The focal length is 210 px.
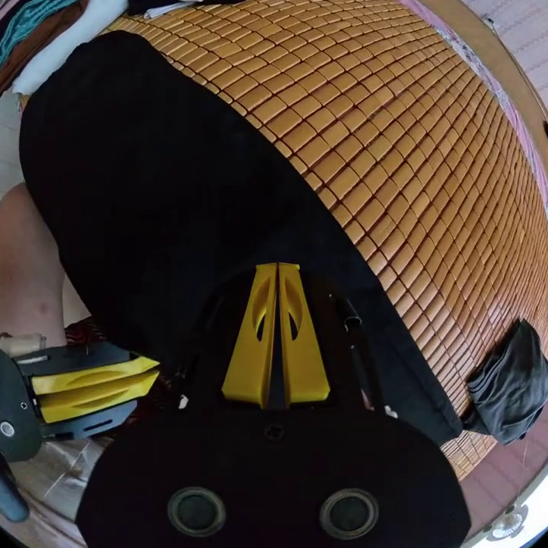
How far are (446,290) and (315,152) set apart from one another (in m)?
0.28

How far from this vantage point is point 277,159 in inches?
8.29

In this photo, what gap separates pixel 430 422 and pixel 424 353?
178 mm

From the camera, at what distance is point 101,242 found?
0.19 metres

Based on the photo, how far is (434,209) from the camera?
0.832ft

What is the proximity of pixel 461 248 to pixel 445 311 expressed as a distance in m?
0.11

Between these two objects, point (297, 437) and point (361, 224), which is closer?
point (297, 437)

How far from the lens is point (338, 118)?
222mm

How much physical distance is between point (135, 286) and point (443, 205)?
0.43m

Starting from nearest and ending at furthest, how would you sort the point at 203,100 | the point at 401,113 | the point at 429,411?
1. the point at 203,100
2. the point at 401,113
3. the point at 429,411

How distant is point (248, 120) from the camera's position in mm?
207

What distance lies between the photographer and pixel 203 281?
0.21 metres

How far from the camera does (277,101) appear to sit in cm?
20.8

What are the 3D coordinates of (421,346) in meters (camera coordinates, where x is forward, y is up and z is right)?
(0.268, -0.113, 0.224)

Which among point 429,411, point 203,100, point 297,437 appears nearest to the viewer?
point 297,437

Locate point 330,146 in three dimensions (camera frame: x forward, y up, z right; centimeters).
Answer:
(22.3, 15.2, 6.8)

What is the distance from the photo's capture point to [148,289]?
0.666ft

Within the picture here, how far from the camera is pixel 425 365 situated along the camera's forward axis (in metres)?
0.27

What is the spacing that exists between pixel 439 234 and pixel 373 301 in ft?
0.51

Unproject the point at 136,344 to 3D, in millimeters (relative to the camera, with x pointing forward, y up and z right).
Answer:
(208, -82, -157)

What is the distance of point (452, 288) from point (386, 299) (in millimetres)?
143

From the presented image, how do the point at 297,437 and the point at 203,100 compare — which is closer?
the point at 297,437
